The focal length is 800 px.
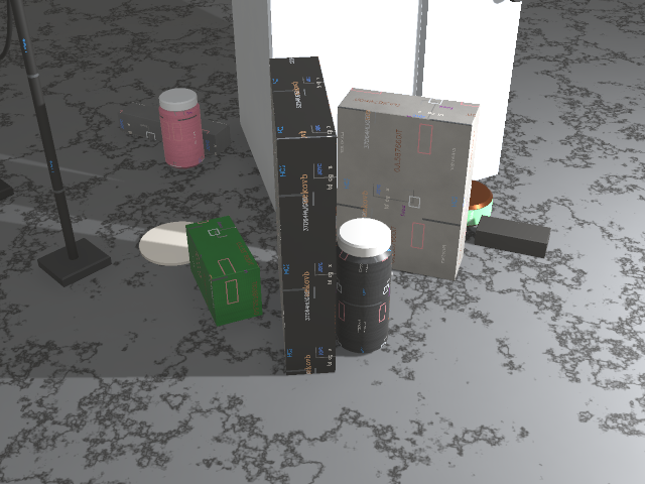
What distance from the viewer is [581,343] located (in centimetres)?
92.3

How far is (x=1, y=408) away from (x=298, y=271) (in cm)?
35.2

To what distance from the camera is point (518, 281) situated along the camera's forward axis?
102.0cm

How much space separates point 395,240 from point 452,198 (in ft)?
0.329

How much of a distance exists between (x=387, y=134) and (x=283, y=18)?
204 millimetres

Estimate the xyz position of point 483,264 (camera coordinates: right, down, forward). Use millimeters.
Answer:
(211, 30, 1050)

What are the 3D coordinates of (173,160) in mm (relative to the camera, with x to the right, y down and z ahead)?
(-235, -128, 1254)

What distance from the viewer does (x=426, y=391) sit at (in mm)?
860

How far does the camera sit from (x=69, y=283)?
3.326ft

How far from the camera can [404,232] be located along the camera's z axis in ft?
3.296

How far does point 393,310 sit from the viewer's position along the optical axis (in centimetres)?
97.4

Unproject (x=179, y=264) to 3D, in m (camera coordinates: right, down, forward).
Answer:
(-0.189, 0.030, 1.051)

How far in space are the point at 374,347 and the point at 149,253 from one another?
0.351 meters

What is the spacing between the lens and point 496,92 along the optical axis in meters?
1.152

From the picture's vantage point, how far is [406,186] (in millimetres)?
967

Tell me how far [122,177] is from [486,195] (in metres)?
0.558

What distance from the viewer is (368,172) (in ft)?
3.197

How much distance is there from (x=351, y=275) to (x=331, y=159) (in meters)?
0.160
